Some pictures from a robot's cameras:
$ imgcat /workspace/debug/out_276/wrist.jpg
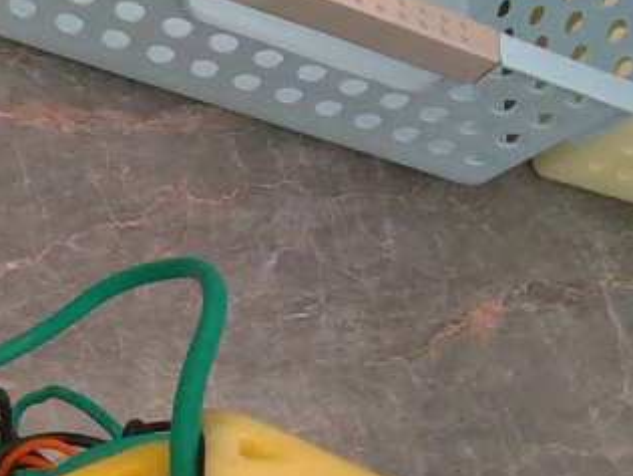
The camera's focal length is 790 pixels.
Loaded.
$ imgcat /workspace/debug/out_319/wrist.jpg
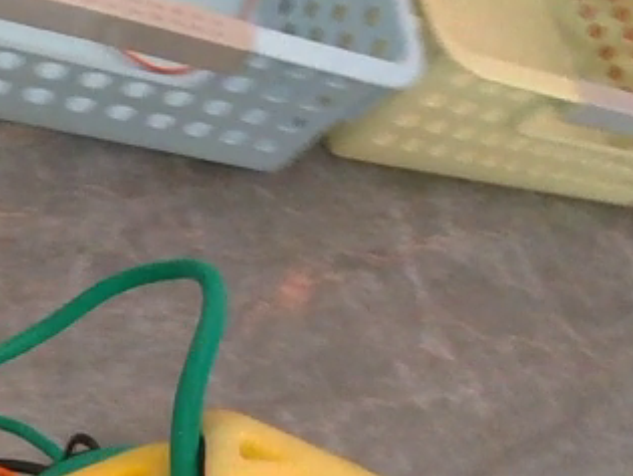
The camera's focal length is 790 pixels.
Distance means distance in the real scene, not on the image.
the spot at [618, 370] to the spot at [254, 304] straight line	18 cm
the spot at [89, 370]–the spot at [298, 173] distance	13 cm
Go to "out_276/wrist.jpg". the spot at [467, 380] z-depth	28 cm
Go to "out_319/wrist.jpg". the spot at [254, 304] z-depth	29 cm
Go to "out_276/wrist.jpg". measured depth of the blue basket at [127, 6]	21 cm
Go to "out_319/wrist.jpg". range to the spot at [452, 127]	33 cm
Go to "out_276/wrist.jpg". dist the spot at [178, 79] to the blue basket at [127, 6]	4 cm
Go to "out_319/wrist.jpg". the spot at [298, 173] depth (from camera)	33 cm
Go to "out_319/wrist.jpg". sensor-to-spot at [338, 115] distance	28 cm
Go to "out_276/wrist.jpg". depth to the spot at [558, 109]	25 cm
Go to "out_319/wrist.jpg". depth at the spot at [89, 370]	24 cm
